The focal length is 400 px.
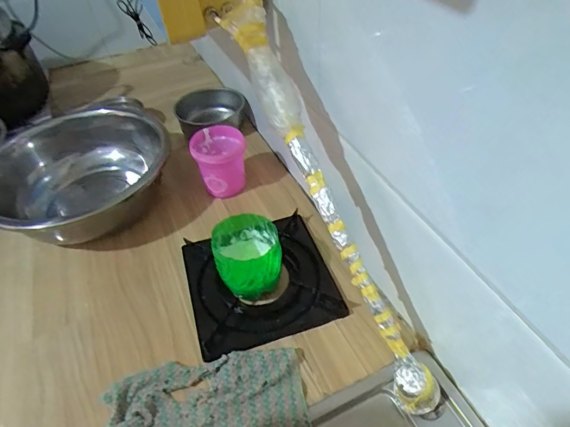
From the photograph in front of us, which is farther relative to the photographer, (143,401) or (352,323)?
(352,323)

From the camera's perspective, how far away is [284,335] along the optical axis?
54.5 cm

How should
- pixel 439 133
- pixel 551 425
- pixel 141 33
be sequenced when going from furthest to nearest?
pixel 141 33, pixel 439 133, pixel 551 425

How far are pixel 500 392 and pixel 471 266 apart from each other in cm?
14.3

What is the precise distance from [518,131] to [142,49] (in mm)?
1017

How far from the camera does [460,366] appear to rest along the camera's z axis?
479 millimetres

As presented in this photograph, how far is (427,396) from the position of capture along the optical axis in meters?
0.440

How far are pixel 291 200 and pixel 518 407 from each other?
479 millimetres

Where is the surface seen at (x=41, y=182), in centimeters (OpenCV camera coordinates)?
(-45.0, -5.8, 74.0)

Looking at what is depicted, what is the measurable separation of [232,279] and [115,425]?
21.5cm

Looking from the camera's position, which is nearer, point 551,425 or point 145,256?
point 551,425

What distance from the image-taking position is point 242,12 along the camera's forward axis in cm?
51.6

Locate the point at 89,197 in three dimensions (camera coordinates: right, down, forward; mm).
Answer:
(-371, -30, 758)

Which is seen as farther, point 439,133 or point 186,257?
point 186,257

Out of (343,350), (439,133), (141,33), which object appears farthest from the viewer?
(141,33)

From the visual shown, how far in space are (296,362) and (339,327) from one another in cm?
7.9

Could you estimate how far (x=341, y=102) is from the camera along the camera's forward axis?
525 millimetres

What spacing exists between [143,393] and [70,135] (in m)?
0.653

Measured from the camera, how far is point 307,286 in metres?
0.572

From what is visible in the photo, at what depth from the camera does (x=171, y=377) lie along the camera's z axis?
0.507m

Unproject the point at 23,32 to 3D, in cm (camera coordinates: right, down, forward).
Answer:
(-62.1, -43.0, 95.0)

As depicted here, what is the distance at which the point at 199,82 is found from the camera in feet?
3.529

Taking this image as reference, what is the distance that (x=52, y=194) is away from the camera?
2.461 ft
